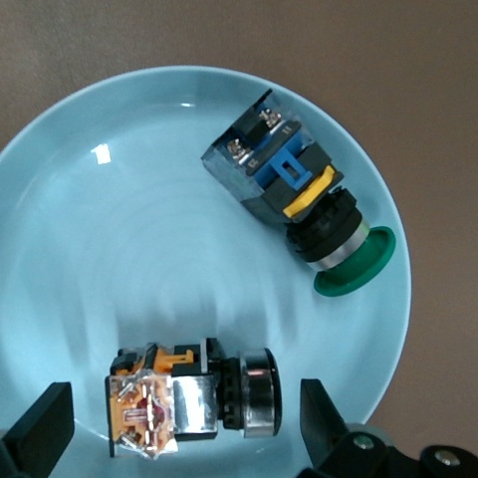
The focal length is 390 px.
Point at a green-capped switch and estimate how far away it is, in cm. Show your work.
Location: (290, 204)
Endpoints: (234, 123), (373, 277)
Apparent size = sqrt((373 - 234)^2 + (277 - 123)^2) = 207 px
Physical size: about 7.7 cm
Distance from the camera = focal length * physical size / apparent size = 390 * 7.7 / 207 = 14.5 cm
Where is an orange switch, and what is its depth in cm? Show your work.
Location: (190, 399)
Endpoints: (108, 405), (280, 390)
Apparent size = sqrt((280 - 108)^2 + (405 - 390)^2) = 173 px
Physical size: about 6.6 cm
Distance from the camera = focal length * physical size / apparent size = 390 * 6.6 / 173 = 14.9 cm
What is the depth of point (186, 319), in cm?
17.4
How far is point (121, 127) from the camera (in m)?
0.159
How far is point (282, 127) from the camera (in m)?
0.137
